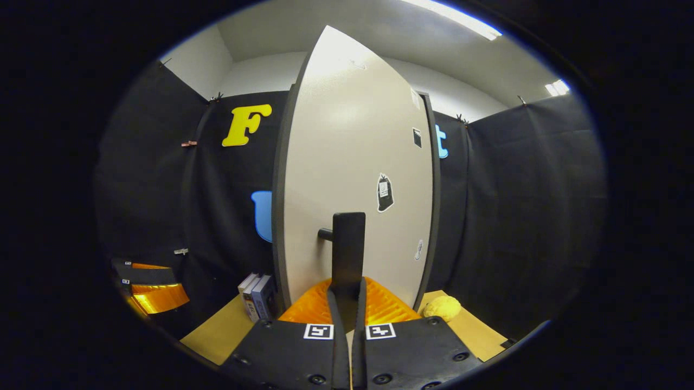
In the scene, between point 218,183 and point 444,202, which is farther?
point 444,202

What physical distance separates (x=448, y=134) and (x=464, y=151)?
0.19m

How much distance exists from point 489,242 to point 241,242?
148.8 cm

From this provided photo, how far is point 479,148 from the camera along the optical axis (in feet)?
3.04

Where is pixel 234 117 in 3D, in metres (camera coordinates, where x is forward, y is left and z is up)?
(0.788, 0.705, 0.572)

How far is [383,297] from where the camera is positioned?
10.0 cm

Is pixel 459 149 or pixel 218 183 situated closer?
pixel 218 183

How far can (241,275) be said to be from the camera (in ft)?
2.53

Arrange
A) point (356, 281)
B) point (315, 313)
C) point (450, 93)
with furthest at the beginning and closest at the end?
point (450, 93) > point (356, 281) > point (315, 313)

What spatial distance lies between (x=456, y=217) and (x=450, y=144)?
1.897 ft

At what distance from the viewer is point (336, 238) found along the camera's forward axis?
0.12 meters

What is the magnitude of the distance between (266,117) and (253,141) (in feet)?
0.58

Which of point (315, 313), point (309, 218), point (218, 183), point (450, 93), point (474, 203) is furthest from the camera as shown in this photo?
point (450, 93)

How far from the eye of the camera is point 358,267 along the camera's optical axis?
123mm

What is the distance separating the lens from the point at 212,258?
0.74 metres

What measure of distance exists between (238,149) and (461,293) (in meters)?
1.86

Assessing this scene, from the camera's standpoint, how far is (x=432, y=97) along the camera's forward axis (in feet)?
3.68

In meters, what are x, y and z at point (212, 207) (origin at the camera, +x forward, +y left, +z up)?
(0.760, 0.773, -0.051)

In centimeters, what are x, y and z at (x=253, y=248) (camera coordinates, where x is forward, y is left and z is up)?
(79.8, 51.2, -30.4)

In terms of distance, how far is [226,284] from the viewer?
74.2 centimetres

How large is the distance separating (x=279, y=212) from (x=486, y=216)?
121.3 cm

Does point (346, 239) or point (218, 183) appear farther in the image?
point (218, 183)

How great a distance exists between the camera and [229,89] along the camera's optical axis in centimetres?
79.9
